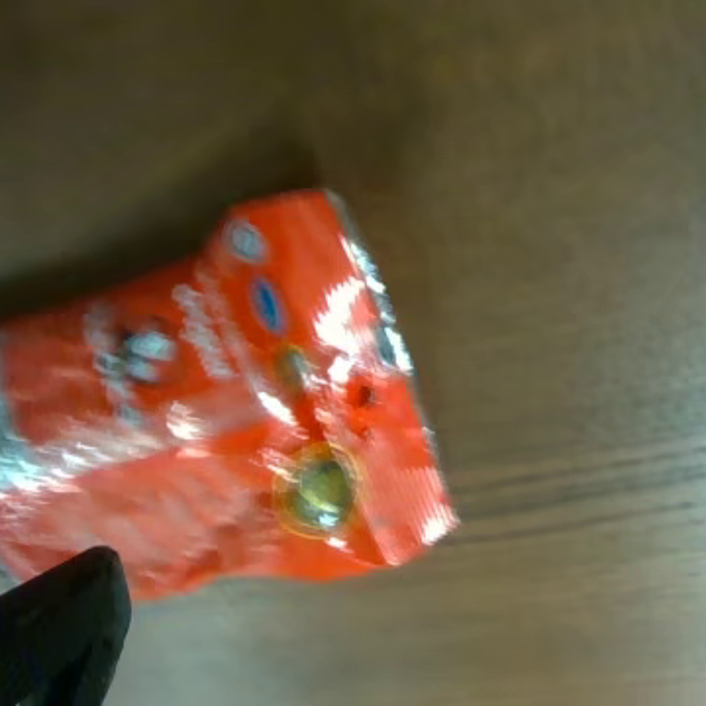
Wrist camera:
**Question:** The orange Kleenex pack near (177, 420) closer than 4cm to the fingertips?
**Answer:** No

